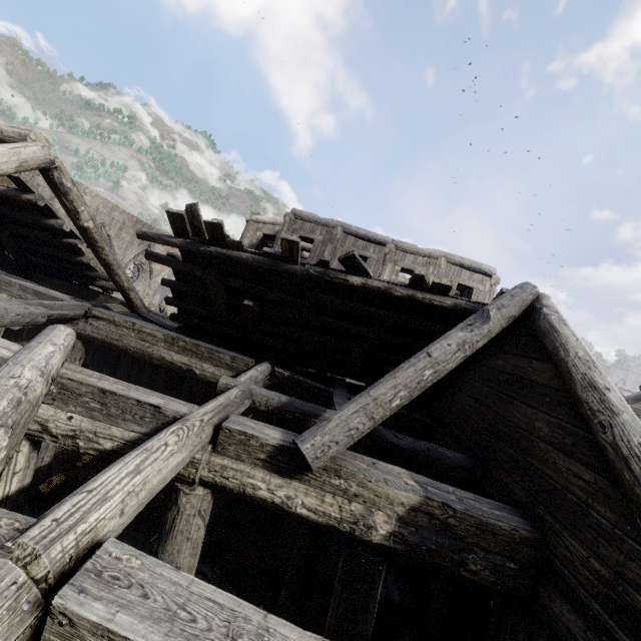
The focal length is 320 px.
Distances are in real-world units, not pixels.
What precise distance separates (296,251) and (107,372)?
8.75 m

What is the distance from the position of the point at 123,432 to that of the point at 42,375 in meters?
1.29

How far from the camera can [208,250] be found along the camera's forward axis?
6641 millimetres

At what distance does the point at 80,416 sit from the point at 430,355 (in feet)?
15.0

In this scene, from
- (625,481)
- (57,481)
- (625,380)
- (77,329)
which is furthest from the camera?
(625,380)

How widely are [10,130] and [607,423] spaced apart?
994 cm

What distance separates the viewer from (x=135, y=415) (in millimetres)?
3920

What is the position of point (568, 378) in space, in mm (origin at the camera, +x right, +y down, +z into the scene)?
(3103, 721, 4012)

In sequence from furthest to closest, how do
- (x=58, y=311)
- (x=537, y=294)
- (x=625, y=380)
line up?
(x=625, y=380) > (x=58, y=311) > (x=537, y=294)

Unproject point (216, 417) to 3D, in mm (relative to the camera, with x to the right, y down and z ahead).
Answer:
(-1358, 1266, 4199)

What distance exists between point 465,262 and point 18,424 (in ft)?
45.2

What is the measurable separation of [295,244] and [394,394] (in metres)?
3.40

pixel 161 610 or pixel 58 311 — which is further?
pixel 58 311

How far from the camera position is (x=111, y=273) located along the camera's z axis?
8.47 m

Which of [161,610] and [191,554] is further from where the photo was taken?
[191,554]

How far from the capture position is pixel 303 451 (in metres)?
3.65

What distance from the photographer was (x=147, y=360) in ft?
26.2

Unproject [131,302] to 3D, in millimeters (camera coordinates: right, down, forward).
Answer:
(-5647, -524, 9586)

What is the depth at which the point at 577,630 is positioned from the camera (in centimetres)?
310

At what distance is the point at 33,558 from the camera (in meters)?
1.63

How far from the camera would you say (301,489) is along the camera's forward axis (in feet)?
12.7

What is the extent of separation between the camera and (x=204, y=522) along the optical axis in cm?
406

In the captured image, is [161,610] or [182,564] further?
[182,564]
